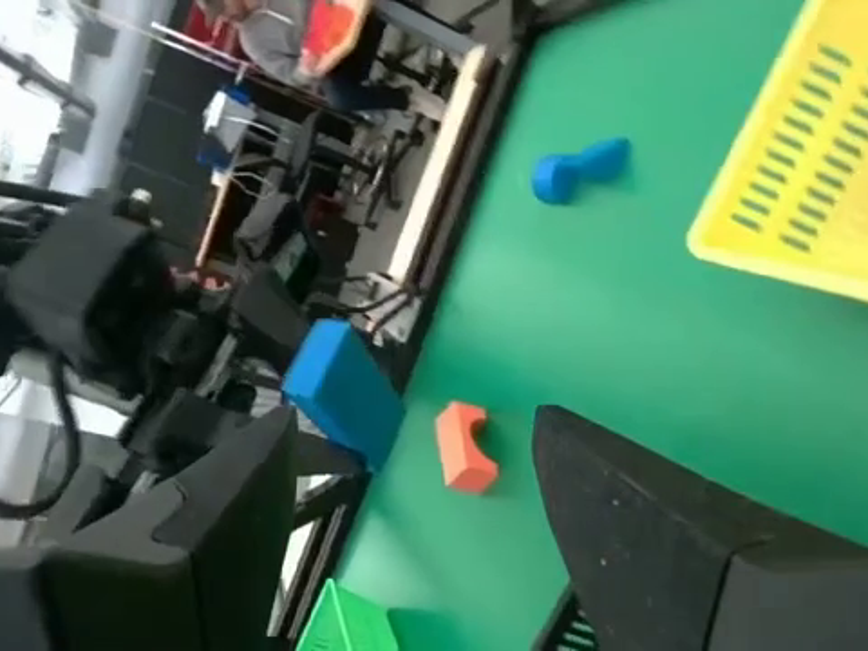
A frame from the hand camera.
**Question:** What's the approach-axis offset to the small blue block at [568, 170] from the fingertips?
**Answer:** 34.9 cm

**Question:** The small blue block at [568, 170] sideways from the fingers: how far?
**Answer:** Right: 14.5 cm

